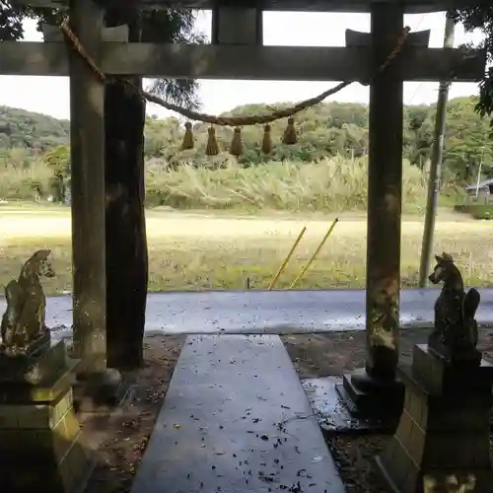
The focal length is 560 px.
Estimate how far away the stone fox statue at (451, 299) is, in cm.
203.9
